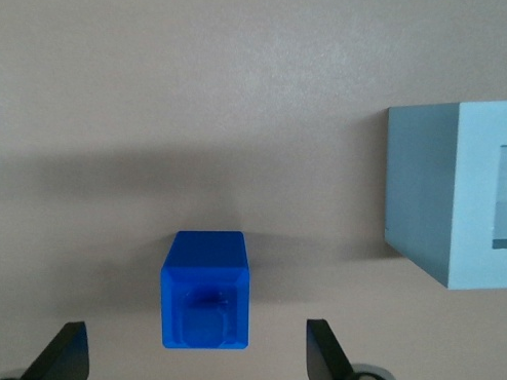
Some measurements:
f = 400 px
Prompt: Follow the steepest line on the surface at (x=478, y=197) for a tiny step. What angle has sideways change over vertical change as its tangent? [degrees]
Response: 86

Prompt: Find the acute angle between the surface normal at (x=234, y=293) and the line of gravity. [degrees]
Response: 10

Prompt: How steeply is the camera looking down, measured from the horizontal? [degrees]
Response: 79

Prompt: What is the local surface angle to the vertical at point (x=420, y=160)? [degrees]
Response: 0

